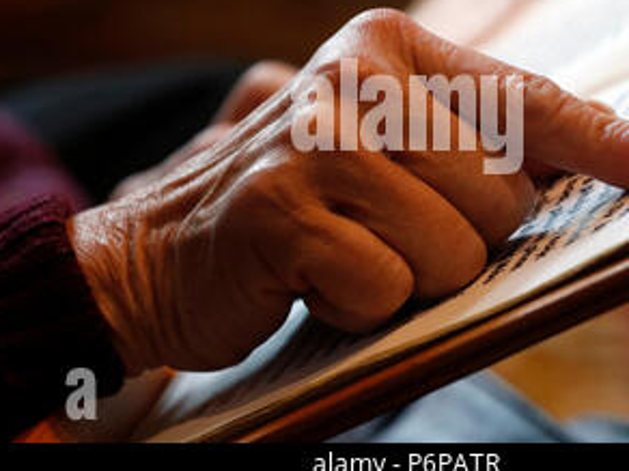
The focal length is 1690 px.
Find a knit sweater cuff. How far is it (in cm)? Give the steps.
Location: (33, 306)
Edge pixels: (1, 216), (65, 396)
Apparent size = √((65 - 1)² + (396 - 216)²) = 191 px
True size ≈ 7.0 cm
Distance = focal length · true size / apparent size = 1690 · 7.0 / 191 = 61.9 cm
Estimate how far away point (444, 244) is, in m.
0.56
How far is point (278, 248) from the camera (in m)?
0.56
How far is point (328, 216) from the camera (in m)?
0.56
